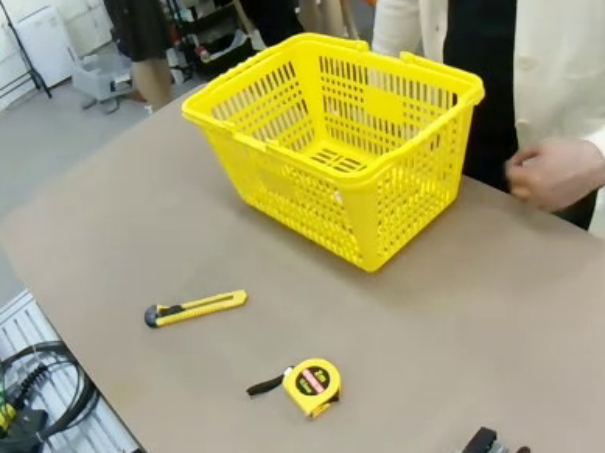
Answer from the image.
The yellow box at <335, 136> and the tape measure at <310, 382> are 47.2 centimetres apart.
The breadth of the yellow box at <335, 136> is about 39.0 centimetres.
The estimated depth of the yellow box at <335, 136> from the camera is 91.6 centimetres.
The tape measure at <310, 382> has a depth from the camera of 61.7 centimetres.
